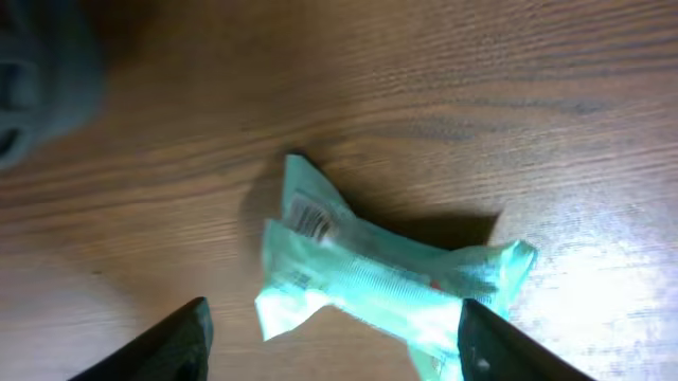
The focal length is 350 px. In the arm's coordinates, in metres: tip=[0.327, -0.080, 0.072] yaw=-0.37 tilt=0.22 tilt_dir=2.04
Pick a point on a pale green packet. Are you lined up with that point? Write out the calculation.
Pale green packet: at (372, 276)
Spot straight below the gripper: (360, 223)
Error right in the image ≈ 0.008 m
Error up in the image ≈ -0.012 m
Image right, in the arm's axes = (cos(yaw), sin(yaw)) = (cos(-0.37), sin(-0.37)) = (0.932, -0.362)
Image up, in the arm's axes = (-sin(yaw), cos(yaw)) = (0.362, 0.932)
Move = error right * image right + error up * image up = 0.008 * (0.932, -0.362) + (-0.012) * (0.362, 0.932) = (0.003, -0.014) m
New position = tip + move = (0.327, -0.080) + (0.003, -0.014) = (0.330, -0.094) m
Distance to move = sqrt(0.003^2 + (-0.014)^2) = 0.014 m
Lined up (within 0.02 m)? 0.014 < 0.02, so yes
